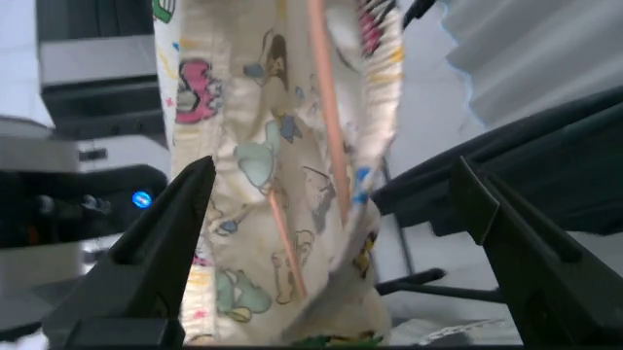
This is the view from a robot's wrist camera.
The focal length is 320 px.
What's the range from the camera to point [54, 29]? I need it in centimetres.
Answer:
34.2 centimetres
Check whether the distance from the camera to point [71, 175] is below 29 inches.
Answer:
yes
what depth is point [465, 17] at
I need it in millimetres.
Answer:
1358 millimetres
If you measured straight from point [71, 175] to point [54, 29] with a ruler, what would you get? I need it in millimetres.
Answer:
169 millimetres
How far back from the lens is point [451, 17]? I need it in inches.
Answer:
56.2 inches
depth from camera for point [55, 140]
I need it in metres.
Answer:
0.315 metres
